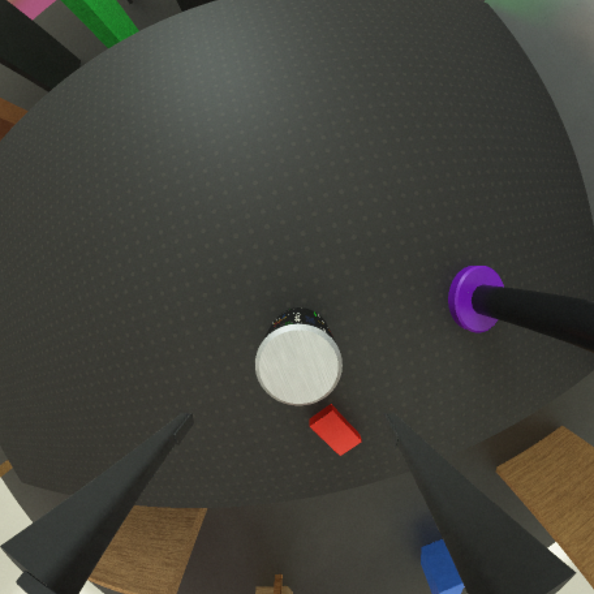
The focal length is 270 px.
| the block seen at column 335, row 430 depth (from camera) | 13 inches |
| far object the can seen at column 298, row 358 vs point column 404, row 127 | point column 404, row 127 |
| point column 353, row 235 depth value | 12 inches |
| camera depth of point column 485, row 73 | 11 inches |
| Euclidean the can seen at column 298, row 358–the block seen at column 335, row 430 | 6 inches |
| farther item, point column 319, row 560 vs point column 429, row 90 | point column 319, row 560 |
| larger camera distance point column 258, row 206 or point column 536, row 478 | point column 536, row 478 |
